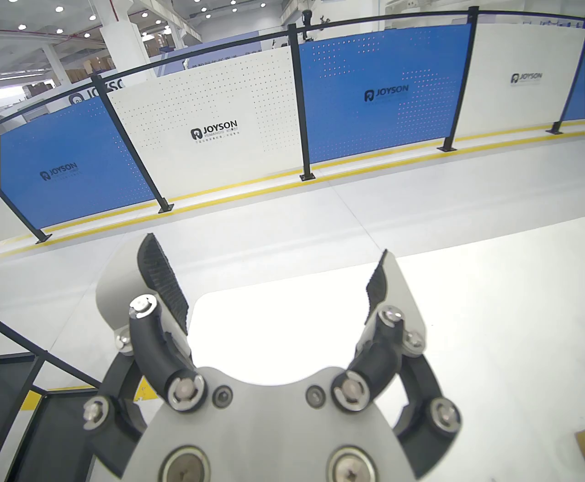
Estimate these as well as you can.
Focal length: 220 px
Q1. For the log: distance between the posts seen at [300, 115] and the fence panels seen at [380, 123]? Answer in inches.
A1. 29.0

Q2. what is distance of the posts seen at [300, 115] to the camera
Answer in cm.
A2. 180.3

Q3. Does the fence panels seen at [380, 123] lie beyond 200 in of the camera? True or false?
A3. false

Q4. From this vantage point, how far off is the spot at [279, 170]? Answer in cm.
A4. 211.6

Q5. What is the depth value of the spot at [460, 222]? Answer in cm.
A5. 134.2

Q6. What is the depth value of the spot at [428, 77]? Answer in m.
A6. 1.715

